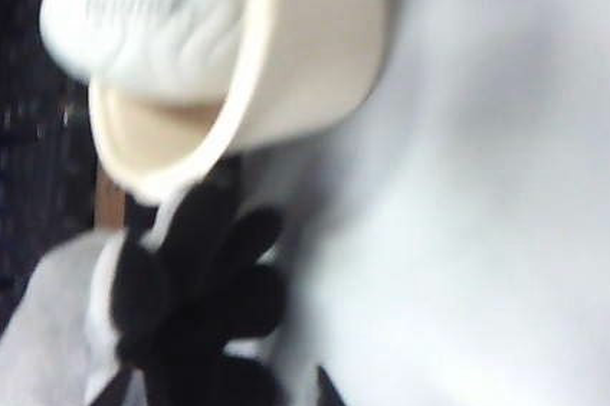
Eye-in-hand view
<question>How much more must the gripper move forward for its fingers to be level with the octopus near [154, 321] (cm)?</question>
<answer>3.9 cm</answer>
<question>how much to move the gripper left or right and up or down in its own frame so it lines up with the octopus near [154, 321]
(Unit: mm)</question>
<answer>20 mm to the left and 31 mm down</answer>
